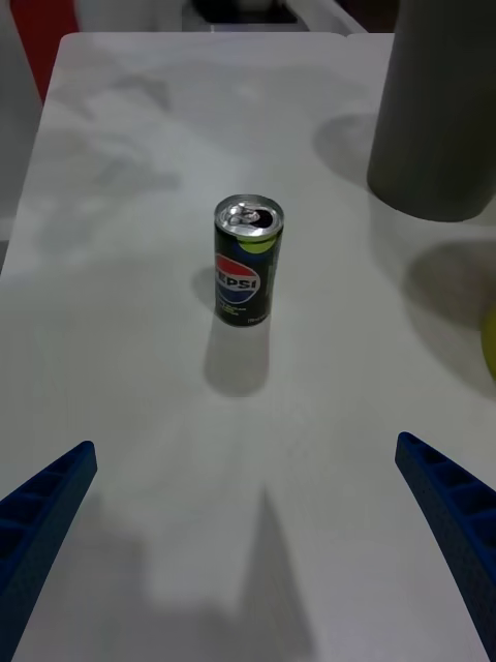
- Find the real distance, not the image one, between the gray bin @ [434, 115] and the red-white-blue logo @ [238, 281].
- 272 millimeters
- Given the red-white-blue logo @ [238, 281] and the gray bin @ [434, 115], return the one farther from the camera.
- The gray bin
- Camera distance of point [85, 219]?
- 440 millimeters
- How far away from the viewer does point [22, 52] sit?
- 958 millimeters
